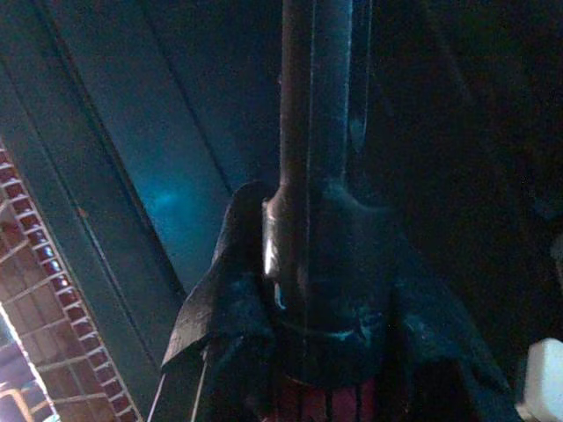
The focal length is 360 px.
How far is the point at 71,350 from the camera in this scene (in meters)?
0.424

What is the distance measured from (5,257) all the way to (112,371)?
19.0cm

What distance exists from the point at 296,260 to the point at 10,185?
48.1cm

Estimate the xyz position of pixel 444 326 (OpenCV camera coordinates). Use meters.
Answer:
(0.026, 0.019, 0.058)

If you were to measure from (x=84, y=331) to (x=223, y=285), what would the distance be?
1.446 ft

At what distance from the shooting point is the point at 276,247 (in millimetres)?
60

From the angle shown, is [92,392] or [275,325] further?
[92,392]

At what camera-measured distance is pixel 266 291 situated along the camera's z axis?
0.063 meters

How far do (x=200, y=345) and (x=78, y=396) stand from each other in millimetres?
492

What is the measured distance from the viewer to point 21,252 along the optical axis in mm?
421

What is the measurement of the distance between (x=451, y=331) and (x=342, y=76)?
44mm

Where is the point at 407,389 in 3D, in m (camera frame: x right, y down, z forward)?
(0.020, 0.029, 0.056)

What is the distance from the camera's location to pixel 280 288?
0.060 m

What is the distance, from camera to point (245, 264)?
6.8 centimetres

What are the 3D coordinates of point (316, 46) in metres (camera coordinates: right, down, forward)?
(0.005, -0.025, 0.055)

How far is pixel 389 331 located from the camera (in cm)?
6.0

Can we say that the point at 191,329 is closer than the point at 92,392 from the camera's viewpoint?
Yes

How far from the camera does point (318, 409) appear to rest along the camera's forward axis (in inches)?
2.40

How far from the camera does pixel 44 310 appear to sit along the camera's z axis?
0.428 meters

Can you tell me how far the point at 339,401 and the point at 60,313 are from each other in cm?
46.2
